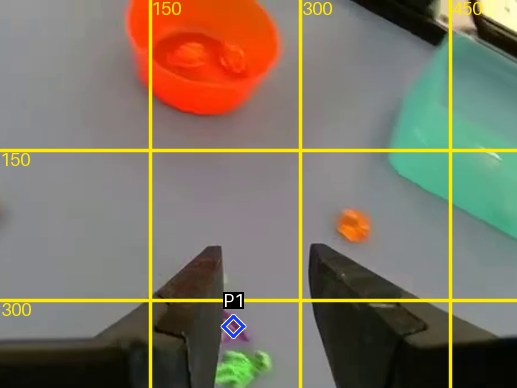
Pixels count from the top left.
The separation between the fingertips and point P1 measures 13.2 centimeters.
